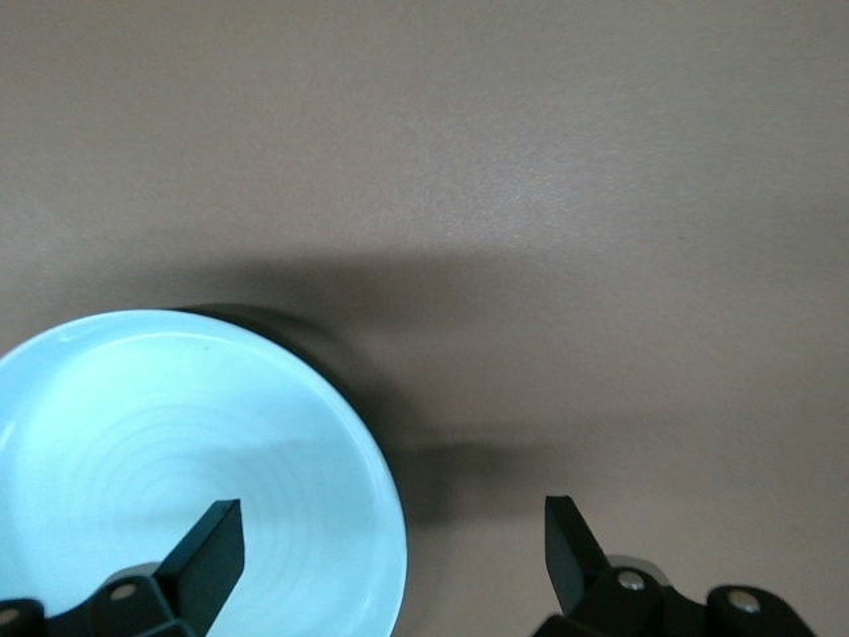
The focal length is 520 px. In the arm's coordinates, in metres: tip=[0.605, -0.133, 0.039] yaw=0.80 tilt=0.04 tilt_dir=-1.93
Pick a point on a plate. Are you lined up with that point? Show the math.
Plate: pixel (142, 417)
Going straight down, the gripper lands at: (404, 452)
Offset right in the image: about -0.106 m
Offset up in the image: about 0.016 m
Image right, in the arm's axes = (cos(yaw), sin(yaw)) = (cos(0.80), sin(0.80)) = (0.697, 0.717)
Image up, in the arm's axes = (-sin(yaw), cos(yaw)) = (-0.717, 0.697)
Move = offset right * image right + offset up * image up = -0.106 * (0.697, 0.717) + 0.016 * (-0.717, 0.697) = (-0.085, -0.065) m
New position = tip + move = (0.605, -0.133) + (-0.085, -0.065) = (0.520, -0.198) m
Length of the move = sqrt((-0.085)^2 + (-0.065)^2) = 0.107 m
Lined up (within 0.02 m)? 0.107 >= 0.02, so no
